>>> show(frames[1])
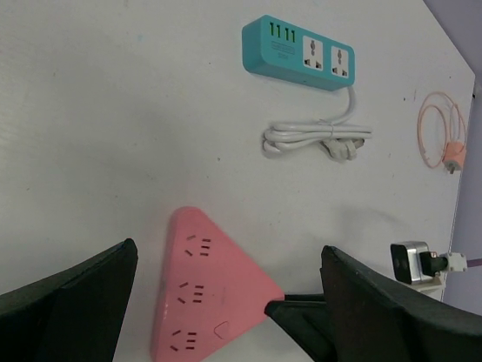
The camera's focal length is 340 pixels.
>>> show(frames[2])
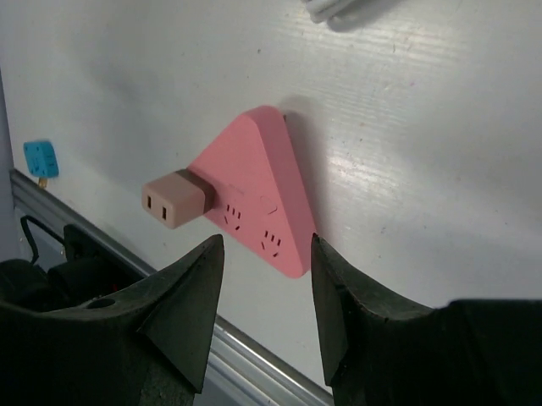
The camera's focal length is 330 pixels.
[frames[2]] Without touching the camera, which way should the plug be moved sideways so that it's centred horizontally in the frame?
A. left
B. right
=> B
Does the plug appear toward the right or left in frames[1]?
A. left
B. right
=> B
